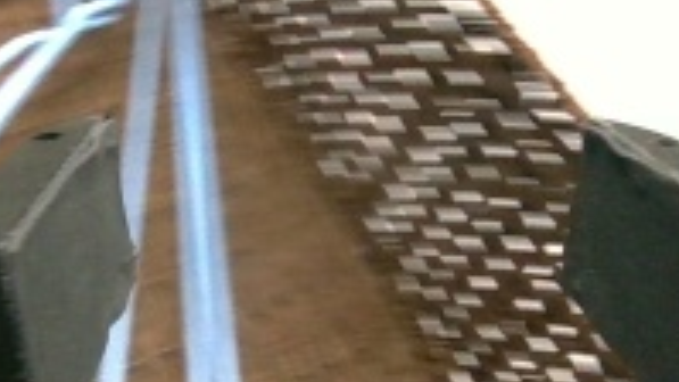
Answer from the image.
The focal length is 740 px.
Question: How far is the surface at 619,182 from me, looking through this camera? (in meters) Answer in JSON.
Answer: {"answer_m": 0.104}

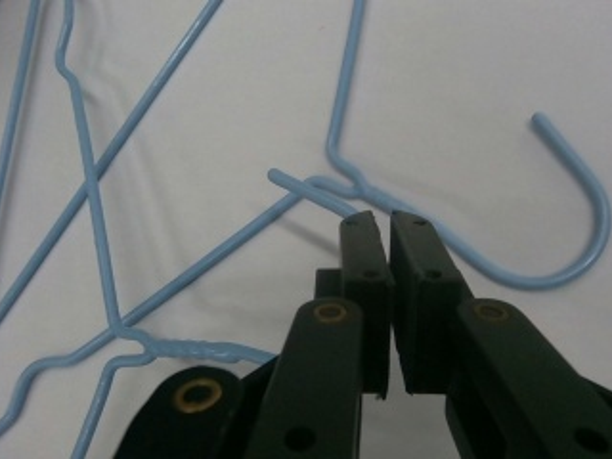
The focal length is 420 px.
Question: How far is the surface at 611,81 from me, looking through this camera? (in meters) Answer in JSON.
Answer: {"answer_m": 0.137}

